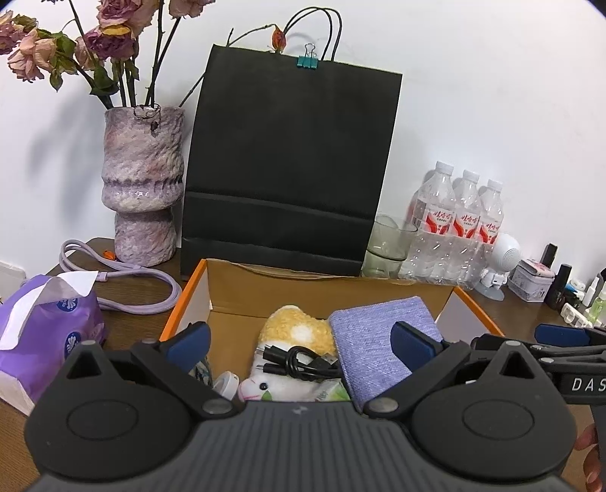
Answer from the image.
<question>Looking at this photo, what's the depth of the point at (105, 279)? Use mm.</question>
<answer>334 mm</answer>
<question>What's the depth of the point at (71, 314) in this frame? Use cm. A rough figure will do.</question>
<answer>19 cm</answer>
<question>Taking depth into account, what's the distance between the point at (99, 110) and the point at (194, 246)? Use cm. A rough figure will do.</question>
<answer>35 cm</answer>
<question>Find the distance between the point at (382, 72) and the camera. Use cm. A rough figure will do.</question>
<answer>29 cm</answer>
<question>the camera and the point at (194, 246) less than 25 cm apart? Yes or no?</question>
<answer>no</answer>
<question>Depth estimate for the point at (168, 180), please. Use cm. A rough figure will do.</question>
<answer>36 cm</answer>
